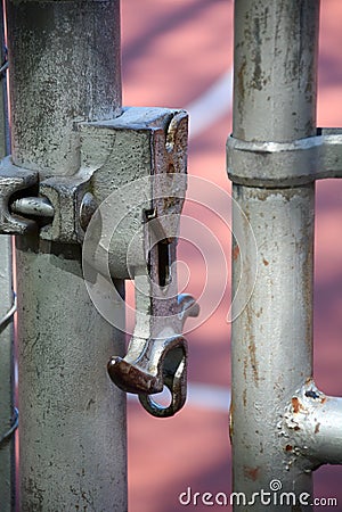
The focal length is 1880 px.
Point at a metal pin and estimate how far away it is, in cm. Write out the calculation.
Position in the image: (33, 207)
Edges: (10, 205), (54, 209)
Size in pixels = sqrt((54 - 10)^2 + (209 - 205)^2) = 44 px
Real size: about 2.3 cm
Distance from the camera = focal length * real size / size in pixels = 1880 * 2.3 / 44 = 98.3 cm
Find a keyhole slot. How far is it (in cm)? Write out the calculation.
Position in the image: (164, 262)
Edges: (164, 239), (164, 286)
Size in pixels = 286 - 239 = 47 px
Real size: about 2.5 cm
Distance from the camera = focal length * real size / size in pixels = 1880 * 2.5 / 47 = 100.0 cm
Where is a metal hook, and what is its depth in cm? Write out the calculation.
Position in the image: (157, 364)
Edges: (140, 402), (190, 296)
Size in pixels = sqrt((190 - 140)^2 + (402 - 296)^2) = 117 px
Real size: about 6.0 cm
Distance from the camera = focal length * real size / size in pixels = 1880 * 6.0 / 117 = 96.4 cm
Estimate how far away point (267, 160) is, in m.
0.894
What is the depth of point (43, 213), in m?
0.975
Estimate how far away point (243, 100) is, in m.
0.897
